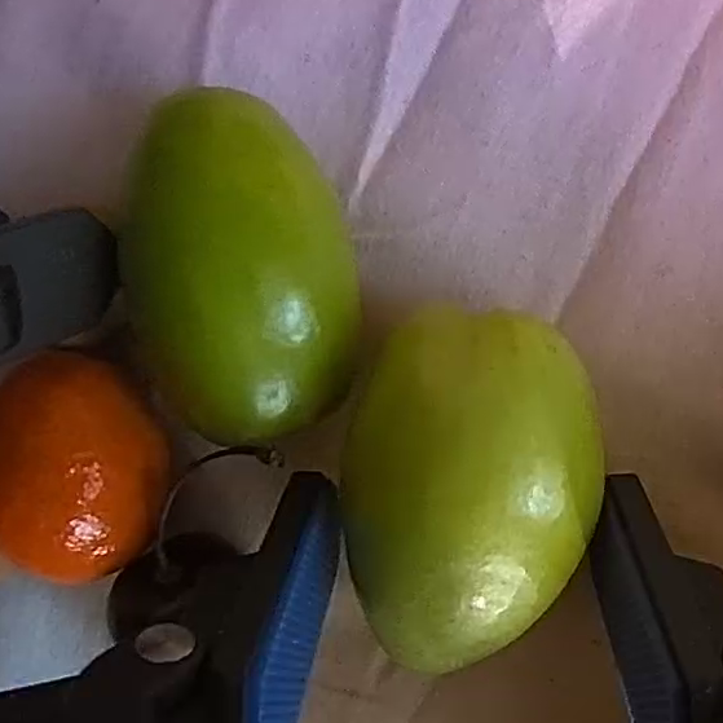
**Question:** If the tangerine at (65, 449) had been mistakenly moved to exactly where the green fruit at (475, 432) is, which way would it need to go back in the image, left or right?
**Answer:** left

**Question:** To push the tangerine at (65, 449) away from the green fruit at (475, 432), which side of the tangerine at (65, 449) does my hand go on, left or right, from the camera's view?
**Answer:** right

